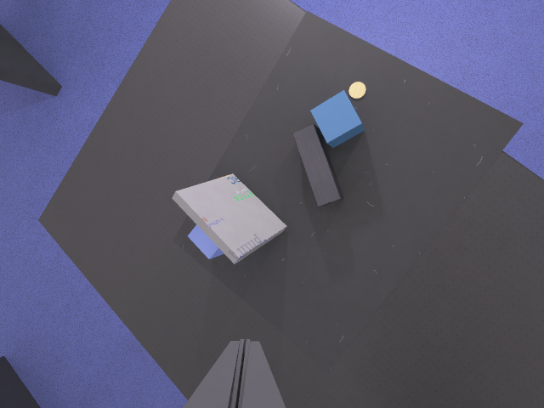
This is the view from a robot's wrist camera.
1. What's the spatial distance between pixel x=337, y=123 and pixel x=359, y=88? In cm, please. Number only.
7.7
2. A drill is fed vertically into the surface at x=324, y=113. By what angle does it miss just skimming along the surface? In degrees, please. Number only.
90
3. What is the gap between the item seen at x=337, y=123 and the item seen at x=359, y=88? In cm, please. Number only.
0.6
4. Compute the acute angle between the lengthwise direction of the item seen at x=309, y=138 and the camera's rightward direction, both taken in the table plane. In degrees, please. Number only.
70
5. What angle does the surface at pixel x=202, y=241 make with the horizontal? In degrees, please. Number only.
0
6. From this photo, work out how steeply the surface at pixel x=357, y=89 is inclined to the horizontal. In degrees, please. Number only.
0
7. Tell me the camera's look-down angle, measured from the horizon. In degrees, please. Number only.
71
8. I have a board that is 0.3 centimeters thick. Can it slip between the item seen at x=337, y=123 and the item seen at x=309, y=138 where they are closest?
yes
